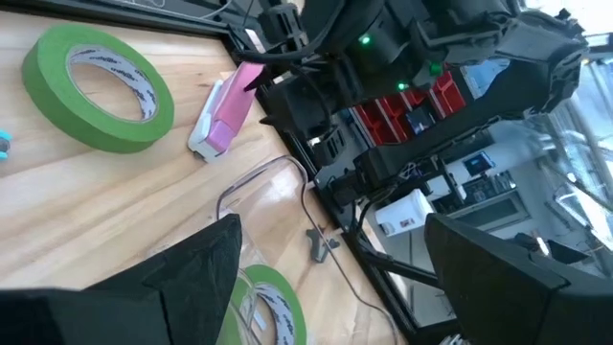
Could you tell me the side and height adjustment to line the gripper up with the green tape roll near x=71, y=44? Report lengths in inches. 8.5 left and 2.8 up
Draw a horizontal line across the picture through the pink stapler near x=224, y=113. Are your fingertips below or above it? Below.
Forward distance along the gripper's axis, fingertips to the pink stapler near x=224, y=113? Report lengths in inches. 10.9
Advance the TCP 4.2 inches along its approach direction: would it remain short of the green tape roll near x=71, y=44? Yep.
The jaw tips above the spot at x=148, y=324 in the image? Yep.
